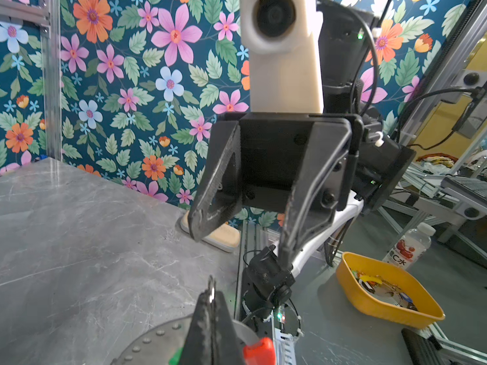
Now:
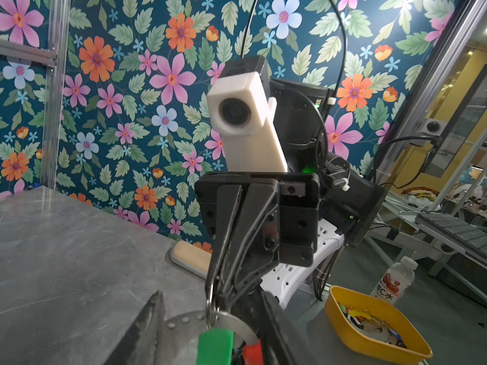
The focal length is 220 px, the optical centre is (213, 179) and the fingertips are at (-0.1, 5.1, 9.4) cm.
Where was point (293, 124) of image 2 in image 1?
[328, 60]
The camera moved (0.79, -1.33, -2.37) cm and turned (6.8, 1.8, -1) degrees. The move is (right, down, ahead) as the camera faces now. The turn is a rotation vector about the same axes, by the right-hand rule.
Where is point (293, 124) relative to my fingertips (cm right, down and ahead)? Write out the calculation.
Same point in image 1: (328, 60)
Lens distortion: small, but non-square pixels can throw off triangulation
Depth ≈ 22.4 cm
Right of the camera ≈ 8.2 cm
Down from the camera ≈ -5.3 cm
Offset = (right, down, depth) - fingertips = (8.2, -5.3, 22.4) - (-0.1, 5.1, 9.4) = (8.3, -10.4, 13.0) cm
Is that point where the fingertips would close? no
